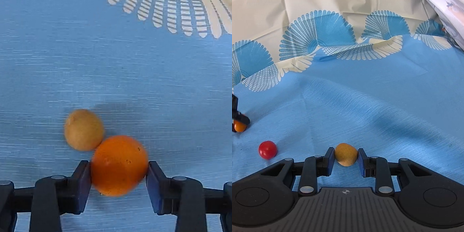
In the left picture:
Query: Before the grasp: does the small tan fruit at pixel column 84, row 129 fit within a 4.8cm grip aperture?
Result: Yes
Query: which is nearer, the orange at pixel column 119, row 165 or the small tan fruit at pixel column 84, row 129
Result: The orange is closer.
